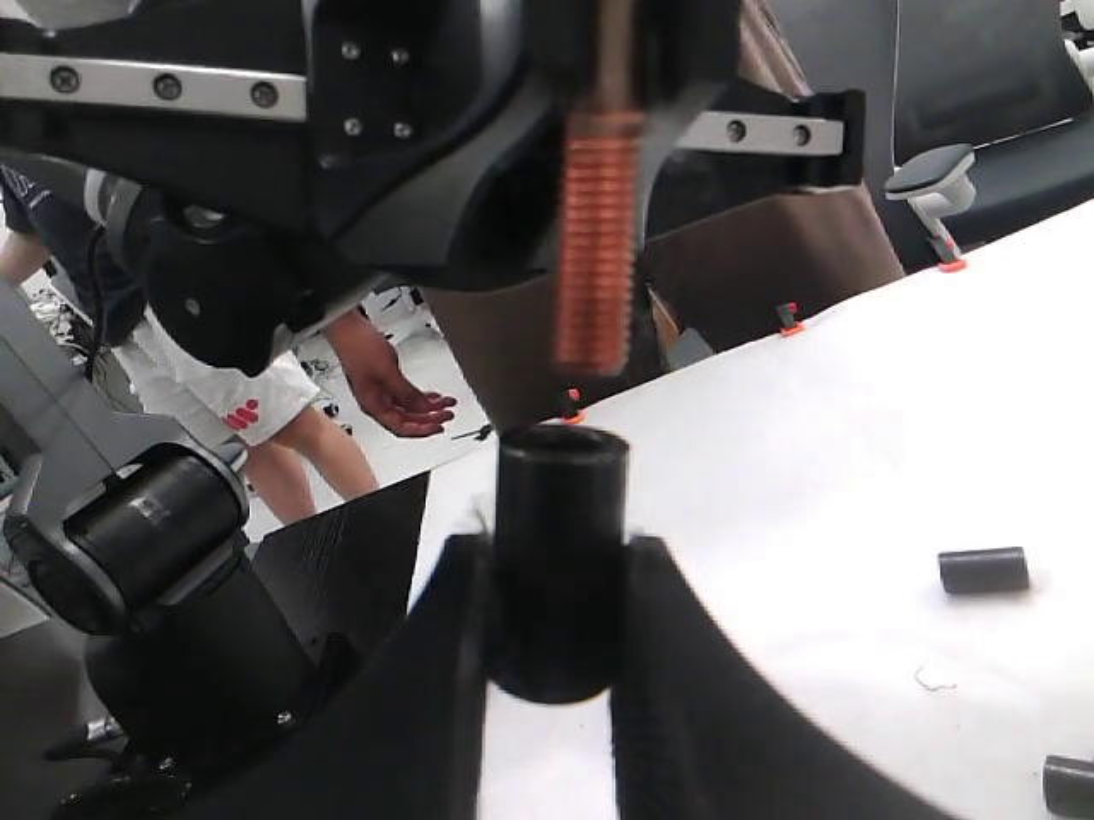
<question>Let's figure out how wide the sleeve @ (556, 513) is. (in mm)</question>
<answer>17 millimetres</answer>
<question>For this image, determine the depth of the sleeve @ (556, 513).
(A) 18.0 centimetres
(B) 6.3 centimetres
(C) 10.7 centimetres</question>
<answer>(C) 10.7 centimetres</answer>
